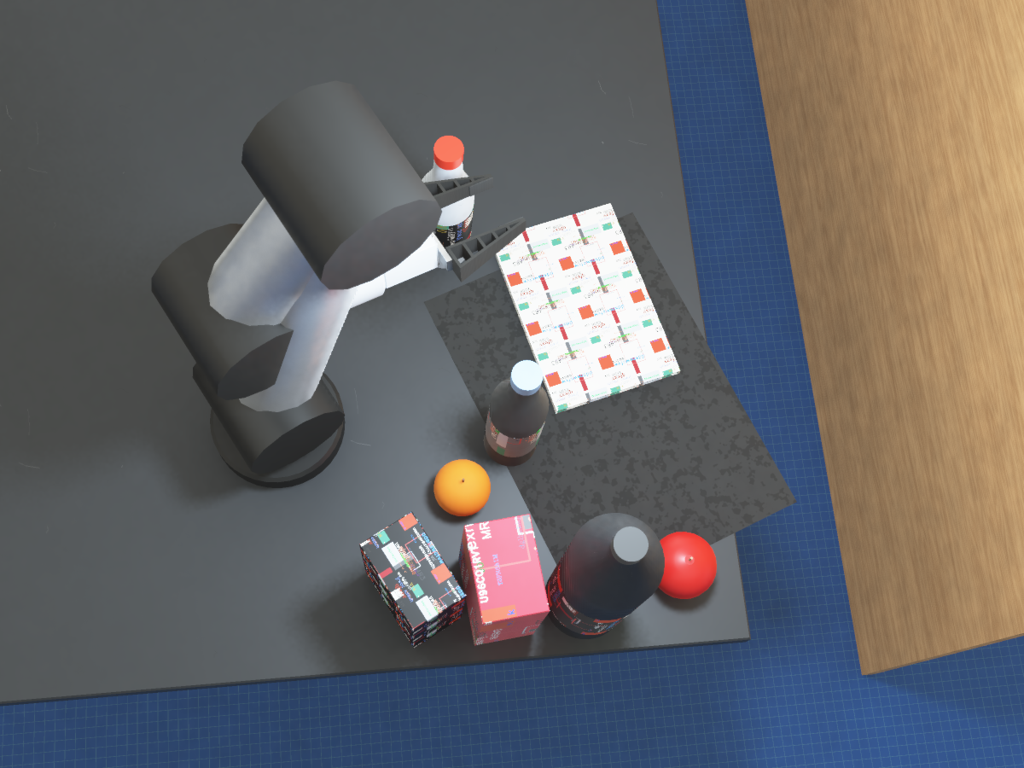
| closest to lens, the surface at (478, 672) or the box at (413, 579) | box at (413, 579) |
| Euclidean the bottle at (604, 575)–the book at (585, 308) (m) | 0.4 |
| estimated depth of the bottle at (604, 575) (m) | 1.1 |
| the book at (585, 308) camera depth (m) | 1.4 |
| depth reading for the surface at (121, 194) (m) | 1.5 |
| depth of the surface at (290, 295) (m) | 1.0 |
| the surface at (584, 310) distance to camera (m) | 1.4 |
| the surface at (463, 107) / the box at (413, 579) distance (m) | 0.6 |
